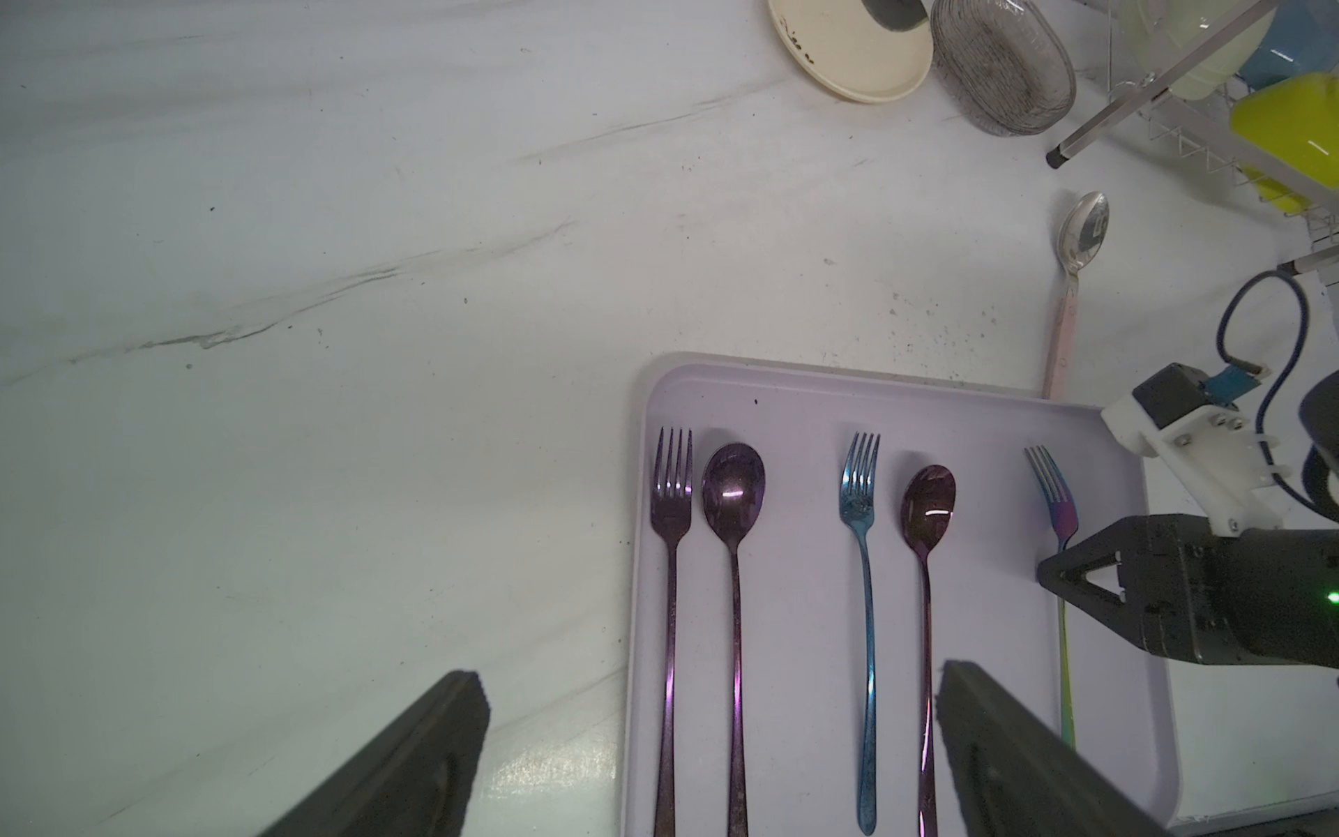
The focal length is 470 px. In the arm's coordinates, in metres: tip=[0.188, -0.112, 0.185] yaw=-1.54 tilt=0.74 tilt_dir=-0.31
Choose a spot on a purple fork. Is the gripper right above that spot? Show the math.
Purple fork: pixel (672, 492)
Spot straight below the gripper: (588, 585)
Error right in the picture: about 0.044 m
Error up in the picture: about 0.047 m
Picture right, in the arm's axes = (cos(yaw), sin(yaw)) = (cos(-1.54), sin(-1.54)) = (0.031, -1.000)
Picture up, in the arm's axes = (-sin(yaw), cos(yaw)) = (1.000, 0.031)
Move = error right * picture right + error up * picture up = 0.044 * (0.031, -1.000) + 0.047 * (1.000, 0.031) = (0.048, -0.043) m
Target = tip + move = (0.188, -0.112) + (0.048, -0.043) = (0.236, -0.155) m
Distance to move = sqrt(0.048^2 + (-0.043)^2) = 0.064 m
Lined up (within 0.02 m)? 0.064 >= 0.02, so no
